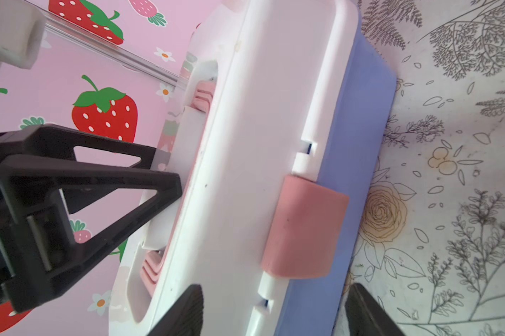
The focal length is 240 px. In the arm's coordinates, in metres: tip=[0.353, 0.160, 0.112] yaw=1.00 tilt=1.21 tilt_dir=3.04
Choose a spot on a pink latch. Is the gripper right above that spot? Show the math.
Pink latch: at (303, 227)
Where the gripper would land: (394, 300)
Error right in the picture ≈ -0.005 m
Error up in the picture ≈ 0.031 m
Picture right, in the arm's axes = (cos(yaw), sin(yaw)) = (cos(1.00), sin(1.00)) = (0.540, 0.841)
Picture up, in the arm's axes = (-sin(yaw), cos(yaw)) = (-0.841, 0.540)
Move = error right * picture right + error up * picture up = -0.005 * (0.540, 0.841) + 0.031 * (-0.841, 0.540) = (-0.029, 0.013) m
Target = tip + move = (0.353, 0.160) + (-0.029, 0.013) = (0.324, 0.173) m
Length of the move = sqrt((-0.029)^2 + 0.013^2) = 0.032 m
Lined up (within 0.02 m)? 0.032 >= 0.02, so no
